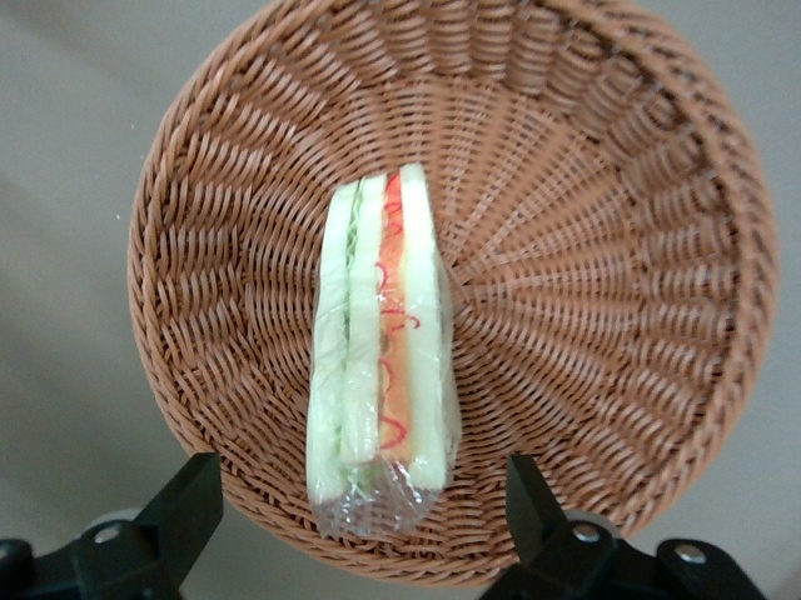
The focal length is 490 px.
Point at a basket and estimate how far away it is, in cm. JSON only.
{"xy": [602, 314], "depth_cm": 25.4}
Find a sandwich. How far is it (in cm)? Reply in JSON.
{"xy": [381, 349], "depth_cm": 17.6}
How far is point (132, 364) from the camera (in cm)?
30.2
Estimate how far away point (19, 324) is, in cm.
30.6
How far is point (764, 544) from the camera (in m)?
0.279
